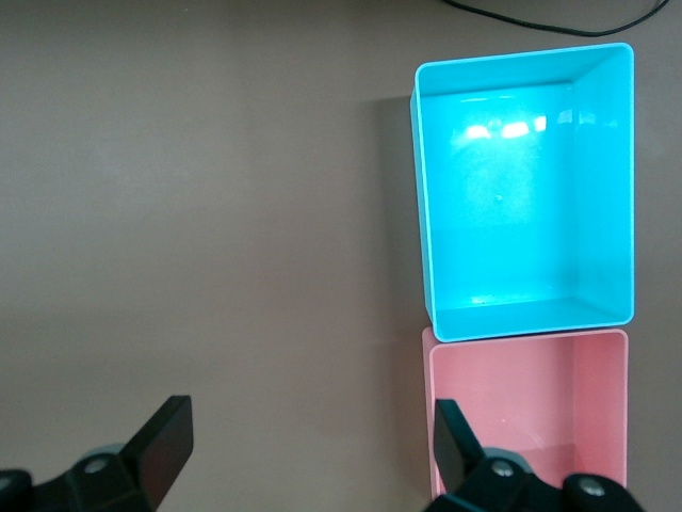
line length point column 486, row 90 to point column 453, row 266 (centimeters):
24.2
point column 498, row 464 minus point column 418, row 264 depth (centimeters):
-47.6
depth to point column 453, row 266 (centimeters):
58.3
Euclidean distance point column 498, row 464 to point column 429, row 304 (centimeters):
42.7
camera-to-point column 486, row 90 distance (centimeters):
55.1
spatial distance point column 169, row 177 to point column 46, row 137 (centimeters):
17.7
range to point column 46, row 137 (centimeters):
56.1
